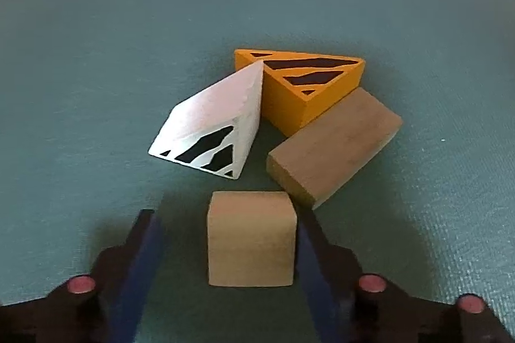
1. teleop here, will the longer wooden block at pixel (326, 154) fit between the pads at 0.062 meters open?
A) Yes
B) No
A)
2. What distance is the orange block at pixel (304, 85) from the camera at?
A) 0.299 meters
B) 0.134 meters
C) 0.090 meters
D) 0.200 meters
B)
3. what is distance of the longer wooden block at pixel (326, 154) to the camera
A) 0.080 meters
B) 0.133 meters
B)
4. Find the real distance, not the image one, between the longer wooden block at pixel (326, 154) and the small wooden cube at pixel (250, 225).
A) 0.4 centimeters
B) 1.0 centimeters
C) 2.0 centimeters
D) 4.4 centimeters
D)
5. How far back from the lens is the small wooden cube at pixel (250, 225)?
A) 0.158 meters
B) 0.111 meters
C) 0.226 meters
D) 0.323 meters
B)
